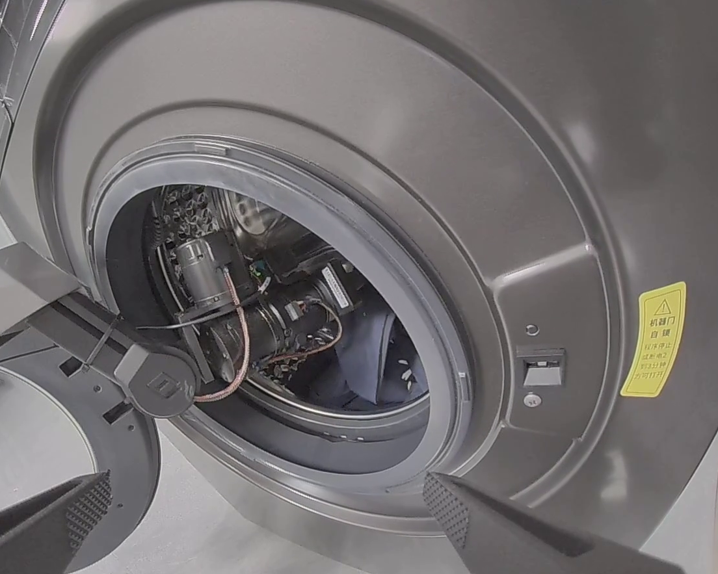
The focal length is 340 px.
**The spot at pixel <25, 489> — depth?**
Looks like 23.5cm.

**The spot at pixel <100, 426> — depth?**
Looks like 28.8cm.

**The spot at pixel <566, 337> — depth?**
Looks like 13.8cm.

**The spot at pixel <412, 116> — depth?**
Looks like 11.2cm.

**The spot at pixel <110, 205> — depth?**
Looks like 18.3cm.

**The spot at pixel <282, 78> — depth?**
Looks like 11.6cm.

